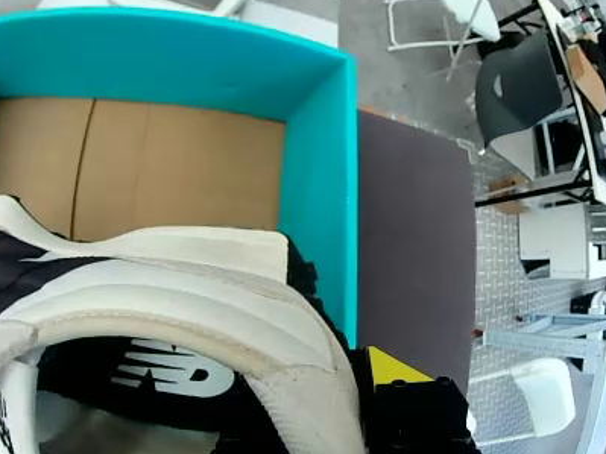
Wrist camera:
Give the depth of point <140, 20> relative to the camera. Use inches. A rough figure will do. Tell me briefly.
Looking through the camera, point <140, 20> is about 6 in away.

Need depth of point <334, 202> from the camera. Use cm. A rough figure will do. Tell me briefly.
Along the camera's viewing axis, point <334, 202> is 22 cm out.

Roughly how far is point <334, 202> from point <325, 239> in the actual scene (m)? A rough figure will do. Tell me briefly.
Point <325, 239> lies at a distance from point <334, 202> of about 0.03 m.

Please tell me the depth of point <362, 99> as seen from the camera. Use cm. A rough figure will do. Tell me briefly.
Point <362, 99> sits 135 cm from the camera.

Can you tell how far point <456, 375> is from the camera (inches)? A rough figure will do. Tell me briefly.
Point <456, 375> sits 16 in from the camera.

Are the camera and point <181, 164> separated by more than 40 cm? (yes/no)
No

